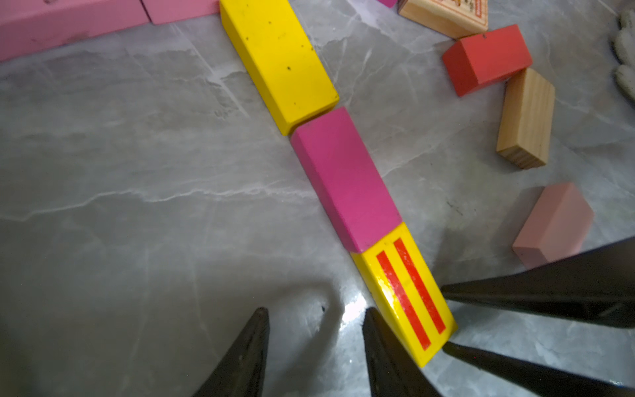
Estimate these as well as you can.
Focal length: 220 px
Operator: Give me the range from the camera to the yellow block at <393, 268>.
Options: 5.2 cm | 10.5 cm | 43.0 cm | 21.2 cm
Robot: 10.5 cm
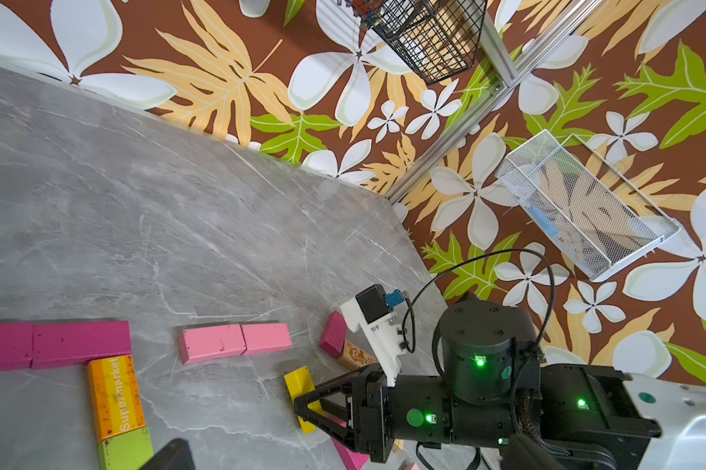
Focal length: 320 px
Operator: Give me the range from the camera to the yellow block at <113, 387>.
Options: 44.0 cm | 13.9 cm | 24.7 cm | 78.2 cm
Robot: 24.7 cm
